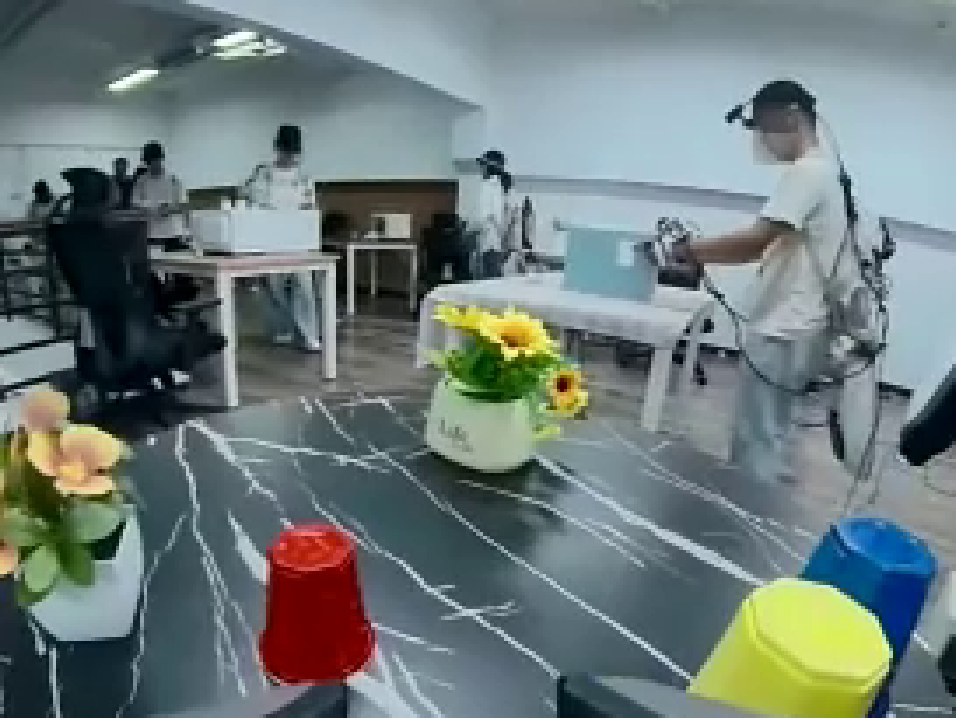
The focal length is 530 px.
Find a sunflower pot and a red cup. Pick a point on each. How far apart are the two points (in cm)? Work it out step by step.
Sunflower pot: at (485, 436), depth: about 56.2 cm
Red cup: at (320, 635), depth: about 28.7 cm
Offset across the image: about 15.7 cm
Depth offset = 56.2 - 28.7 = 27.5 cm
Distance = sqrt(offset across the image^2 + depth offset^2) = sqrt(15.7^2 + 27.5^2) = 31.7 cm
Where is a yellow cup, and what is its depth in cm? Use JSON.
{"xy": [803, 649], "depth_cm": 13.0}
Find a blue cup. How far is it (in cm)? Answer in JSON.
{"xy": [873, 562], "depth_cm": 17.2}
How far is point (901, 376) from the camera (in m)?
3.756
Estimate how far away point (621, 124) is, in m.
4.245
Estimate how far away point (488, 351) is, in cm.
56.0
